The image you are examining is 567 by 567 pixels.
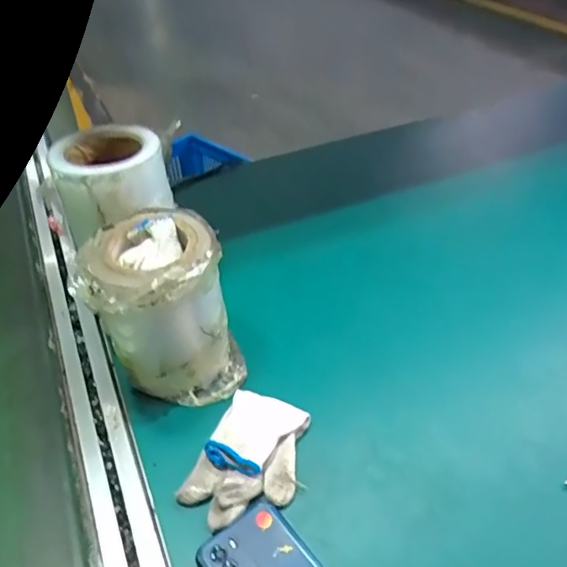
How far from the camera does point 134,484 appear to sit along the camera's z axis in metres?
0.446

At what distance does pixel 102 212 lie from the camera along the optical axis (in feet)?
1.754

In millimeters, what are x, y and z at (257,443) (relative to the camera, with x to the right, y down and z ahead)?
(-23, 147, 489)

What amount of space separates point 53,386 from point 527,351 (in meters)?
0.957

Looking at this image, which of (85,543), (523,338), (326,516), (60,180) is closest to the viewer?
(85,543)

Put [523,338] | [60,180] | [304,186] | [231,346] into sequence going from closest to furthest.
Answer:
[60,180] → [231,346] → [304,186] → [523,338]

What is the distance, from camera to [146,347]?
0.522 metres

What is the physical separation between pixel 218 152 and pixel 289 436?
50.13 inches

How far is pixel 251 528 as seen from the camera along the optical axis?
17.40 inches

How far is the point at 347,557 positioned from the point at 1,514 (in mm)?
281

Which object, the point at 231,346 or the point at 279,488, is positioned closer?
the point at 279,488

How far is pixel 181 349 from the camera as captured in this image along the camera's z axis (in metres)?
0.519

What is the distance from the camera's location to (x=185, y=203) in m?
0.947

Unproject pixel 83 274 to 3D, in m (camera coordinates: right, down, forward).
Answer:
(-0.177, -0.008, 0.475)

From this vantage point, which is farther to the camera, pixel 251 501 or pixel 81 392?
pixel 81 392

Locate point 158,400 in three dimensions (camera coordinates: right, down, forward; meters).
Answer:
(-0.128, 0.119, 0.549)

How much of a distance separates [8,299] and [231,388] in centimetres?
28.7

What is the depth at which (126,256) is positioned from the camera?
49.8cm

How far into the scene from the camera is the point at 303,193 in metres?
1.007

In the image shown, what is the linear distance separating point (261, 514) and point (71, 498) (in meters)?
0.156

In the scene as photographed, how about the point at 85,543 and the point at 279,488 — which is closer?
the point at 85,543

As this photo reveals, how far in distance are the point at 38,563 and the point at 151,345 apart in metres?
0.198

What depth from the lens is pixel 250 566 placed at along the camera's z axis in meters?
0.420
